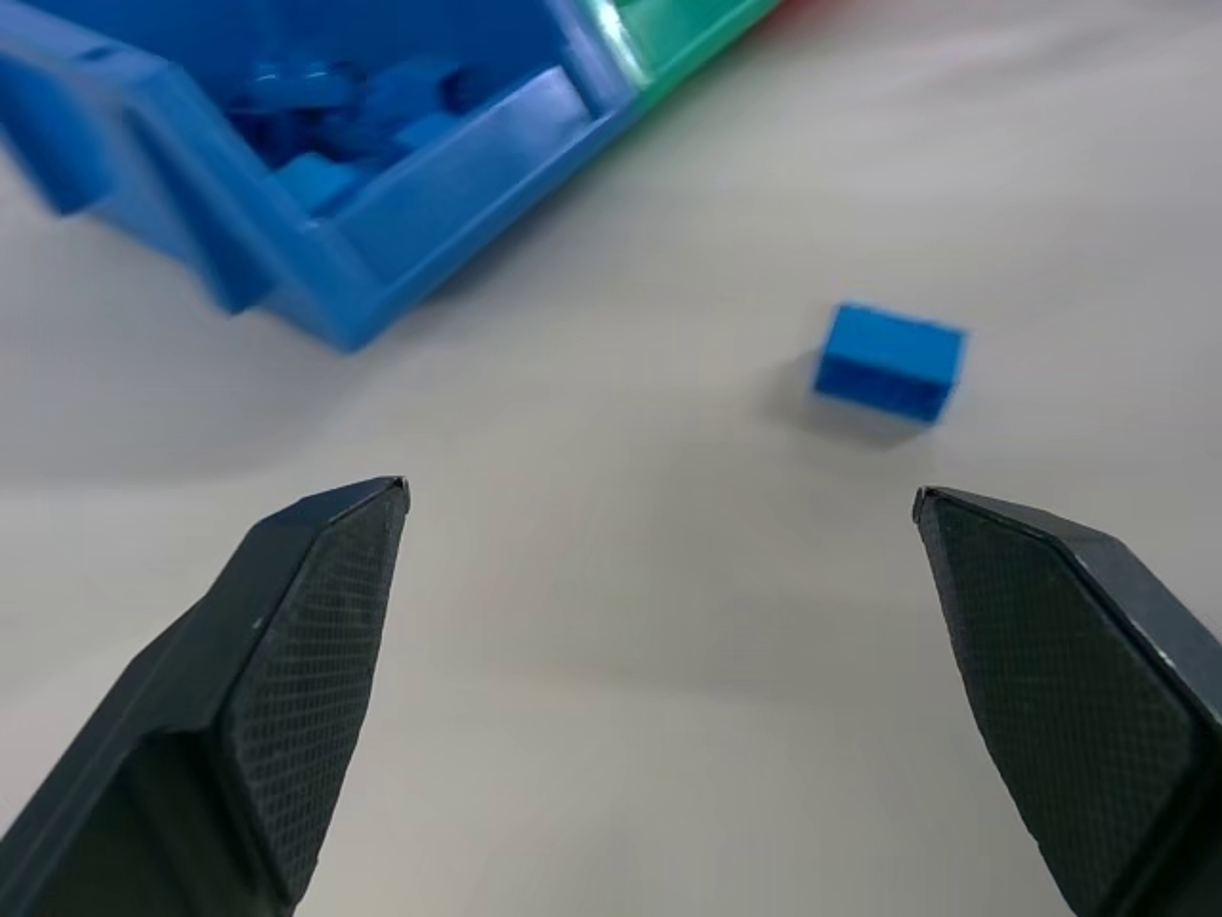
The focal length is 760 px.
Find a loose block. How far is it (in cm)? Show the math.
Pixel: (892, 362)
Edge pixels: (825, 343), (955, 381)
Size in pixels = √((955 − 825)² + (381 − 343)²) = 135 px
Actual size ≈ 3.1 cm
Distance from the camera = focal length × actual size ÷ size in pixels = 760 × 3.1 ÷ 135 = 17.5 cm
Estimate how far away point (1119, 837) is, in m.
0.06
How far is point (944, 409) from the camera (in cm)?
18.7
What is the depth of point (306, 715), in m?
0.07
